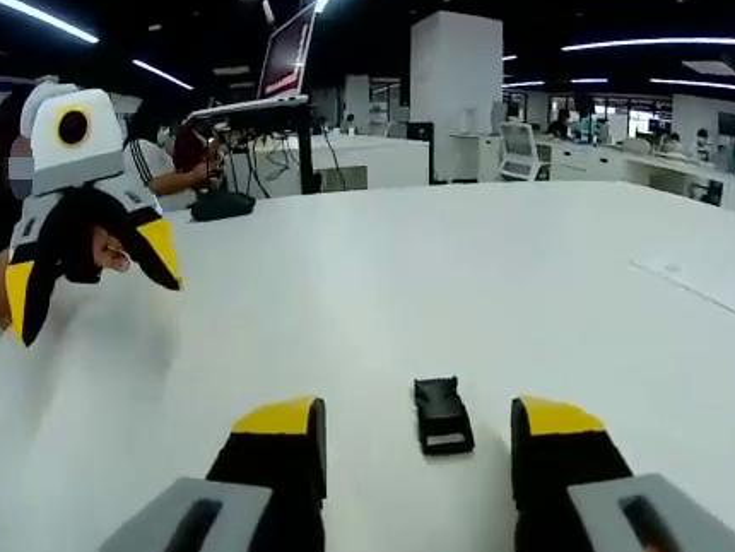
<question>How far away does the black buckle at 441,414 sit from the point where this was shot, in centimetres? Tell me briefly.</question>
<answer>The depth is 13.4 centimetres.</answer>
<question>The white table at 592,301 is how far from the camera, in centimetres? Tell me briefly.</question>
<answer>Depth: 21.5 centimetres.</answer>
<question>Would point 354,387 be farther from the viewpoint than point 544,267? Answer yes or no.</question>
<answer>No.</answer>
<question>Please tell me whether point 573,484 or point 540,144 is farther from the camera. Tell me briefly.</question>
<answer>Point 540,144, I'd say.</answer>
